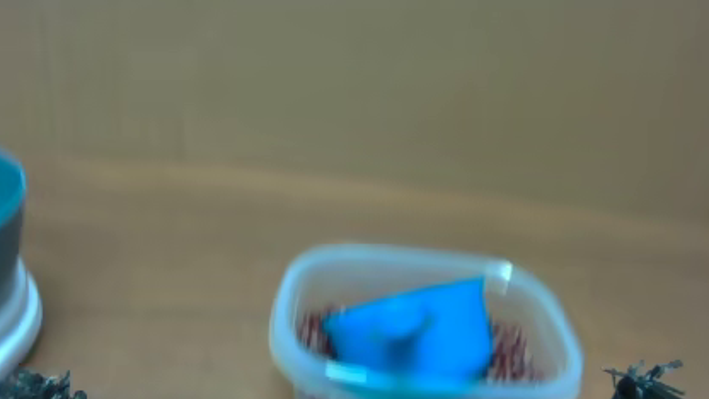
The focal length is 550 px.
How far back from the lens is pixel <87, 231>? Use cm. 46.6 centimeters
How far back from the lens is pixel <384, 242>? Use cm. 51.1 centimeters
How far back from the lens is pixel <23, 367>? Use cm. 32.3 centimeters
How far back from the lens is pixel <651, 364>? Use cm. 39.8 centimeters
How far back from the lens is pixel <193, 200>? Use cm. 54.1 centimeters
